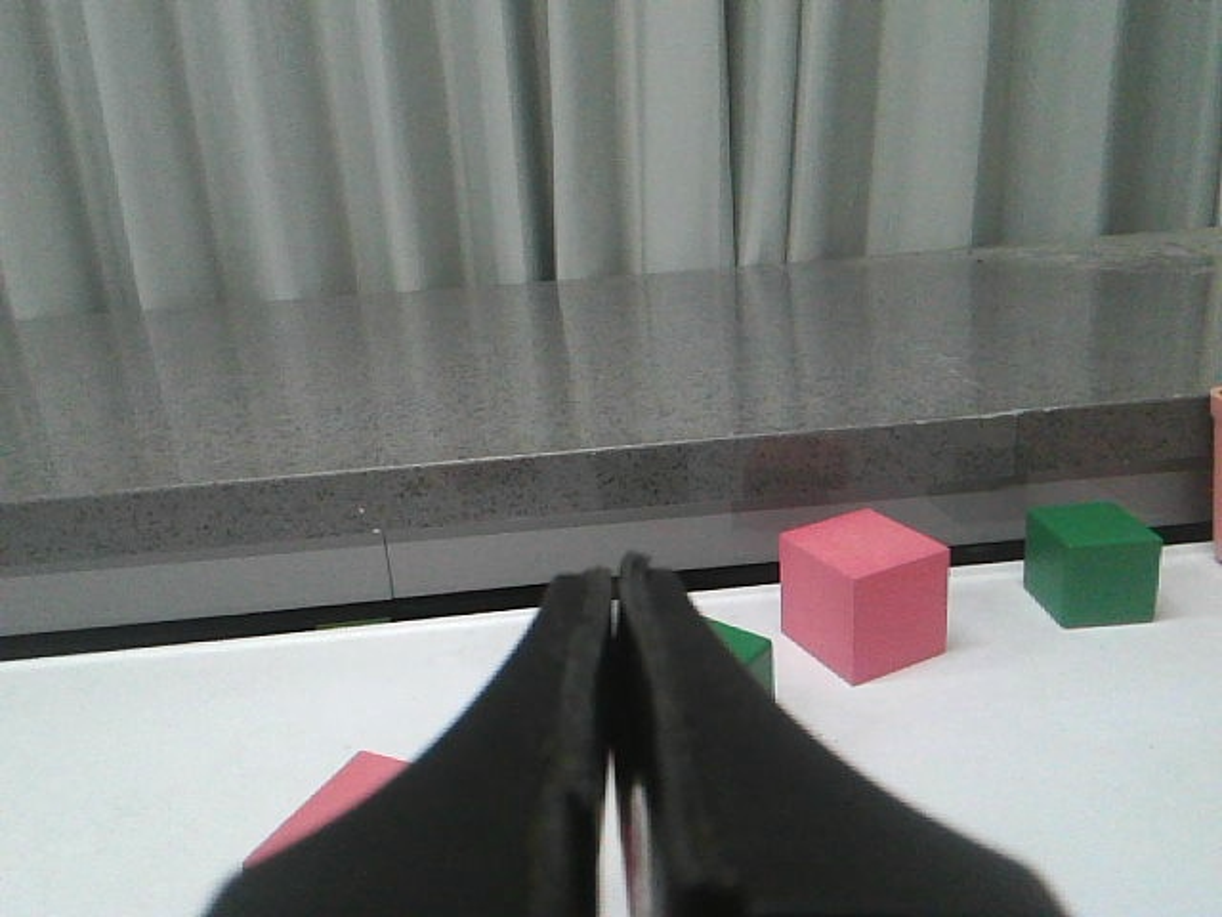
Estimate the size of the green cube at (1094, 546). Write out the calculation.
True size ≈ 6.6 cm
Endpoints: (1094, 503), (1094, 625)
Size in pixels = 625 − 503 = 122 px
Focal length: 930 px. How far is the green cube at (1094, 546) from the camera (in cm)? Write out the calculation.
Distance = focal length × true size ÷ size in pixels = 930 × 6.6 ÷ 122 = 50.3 cm
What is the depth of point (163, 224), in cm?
110.0
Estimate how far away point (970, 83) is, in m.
1.107
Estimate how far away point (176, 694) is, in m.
0.499
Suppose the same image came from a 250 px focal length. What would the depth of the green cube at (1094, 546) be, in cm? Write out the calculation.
Distance = focal length × true size ÷ size in pixels = 250 × 6.6 ÷ 122 = 13.5 cm
